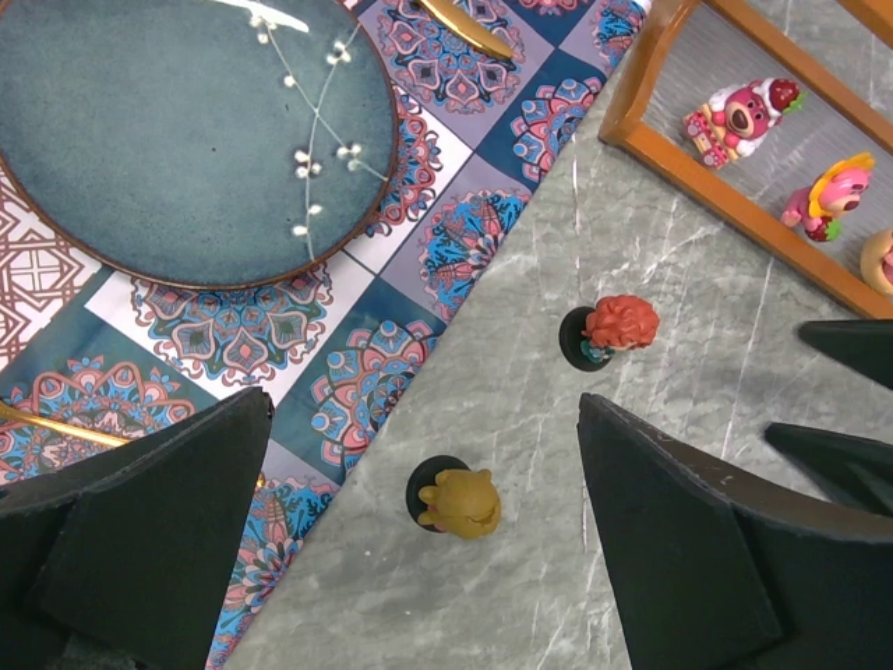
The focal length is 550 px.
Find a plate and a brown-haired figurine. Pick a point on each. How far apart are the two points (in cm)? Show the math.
Plate: pixel (205, 143), depth ≈ 31.5 cm
Brown-haired figurine: pixel (624, 321), depth ≈ 34.2 cm
Gap across the image ≈ 27.2 cm
Depth gap = 34.2 − 31.5 = 2.7 cm
Total distance = √(gap across the image² + depth gap²) = √(27.2² + 2.7²) = 27.3 cm
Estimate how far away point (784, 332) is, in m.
0.457
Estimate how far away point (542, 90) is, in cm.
40.3
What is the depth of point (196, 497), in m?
0.105
